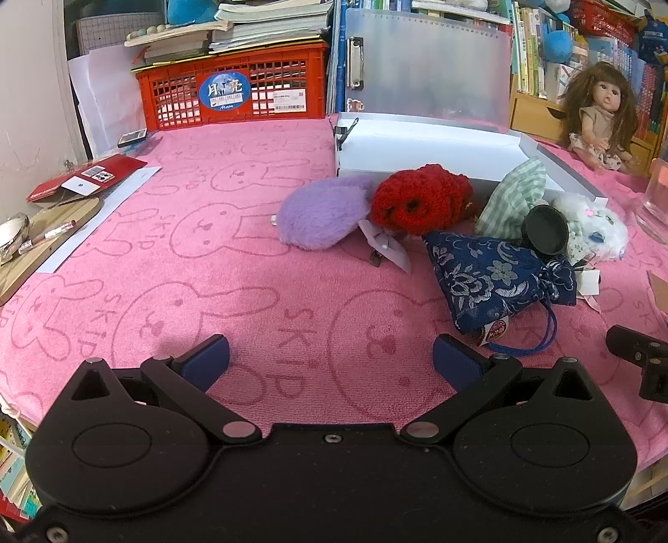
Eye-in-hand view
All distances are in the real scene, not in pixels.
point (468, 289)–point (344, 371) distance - 75 mm
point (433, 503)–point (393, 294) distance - 151 mm
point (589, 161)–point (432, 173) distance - 481 mm
